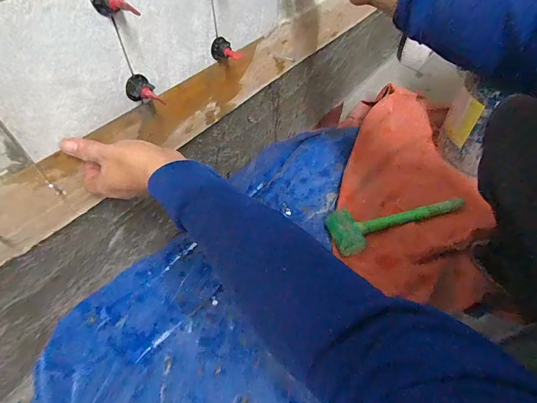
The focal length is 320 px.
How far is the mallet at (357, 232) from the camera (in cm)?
76.3
